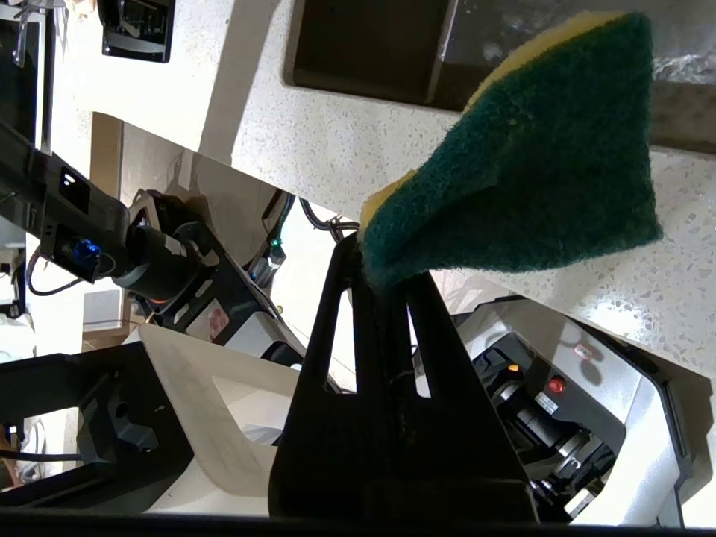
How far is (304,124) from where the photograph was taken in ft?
1.494

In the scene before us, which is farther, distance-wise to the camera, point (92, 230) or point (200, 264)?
point (200, 264)

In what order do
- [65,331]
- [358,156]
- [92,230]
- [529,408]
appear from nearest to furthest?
1. [358,156]
2. [92,230]
3. [529,408]
4. [65,331]

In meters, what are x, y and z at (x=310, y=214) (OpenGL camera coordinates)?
(-0.186, 0.205, -1.816)

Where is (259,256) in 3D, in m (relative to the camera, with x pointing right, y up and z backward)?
(-0.429, 0.050, -2.035)

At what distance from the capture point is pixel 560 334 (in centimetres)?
91.3

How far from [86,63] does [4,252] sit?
989 millimetres

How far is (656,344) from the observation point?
0.255 meters

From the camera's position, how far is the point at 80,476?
0.221 m

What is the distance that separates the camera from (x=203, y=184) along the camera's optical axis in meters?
2.433

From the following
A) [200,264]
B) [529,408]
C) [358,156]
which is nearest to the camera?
[358,156]

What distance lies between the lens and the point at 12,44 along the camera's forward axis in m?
1.076

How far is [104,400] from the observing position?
10.72 inches

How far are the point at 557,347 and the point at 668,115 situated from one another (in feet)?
1.875

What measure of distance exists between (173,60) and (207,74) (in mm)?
114

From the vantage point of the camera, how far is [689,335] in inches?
9.65

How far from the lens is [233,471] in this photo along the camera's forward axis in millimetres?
259

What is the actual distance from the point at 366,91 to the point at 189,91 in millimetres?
249

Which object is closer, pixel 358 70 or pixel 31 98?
pixel 358 70

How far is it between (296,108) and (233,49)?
149 millimetres

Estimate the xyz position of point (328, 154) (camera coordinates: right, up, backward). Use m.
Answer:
(-0.028, 0.102, -0.432)

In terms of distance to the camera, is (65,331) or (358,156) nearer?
(358,156)

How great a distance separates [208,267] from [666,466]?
78.6cm
